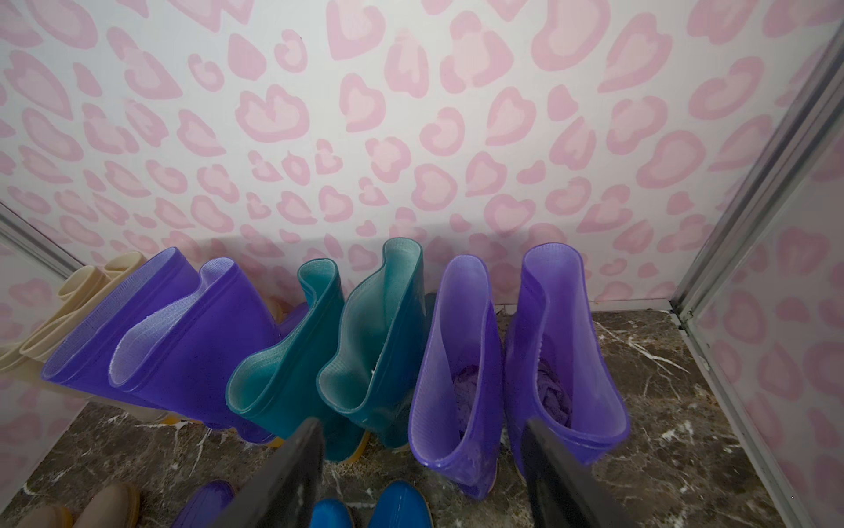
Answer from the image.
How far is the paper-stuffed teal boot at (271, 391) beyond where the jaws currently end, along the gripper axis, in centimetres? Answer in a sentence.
The gripper's remaining advance to be level with the paper-stuffed teal boot at (271, 391) is 11 centimetres.

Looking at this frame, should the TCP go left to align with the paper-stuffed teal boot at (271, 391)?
Yep.

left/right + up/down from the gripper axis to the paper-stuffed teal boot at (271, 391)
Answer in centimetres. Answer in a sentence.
To center the paper-stuffed teal boot at (271, 391) on the tool axis, the gripper moves 12 centimetres left and 11 centimetres down.

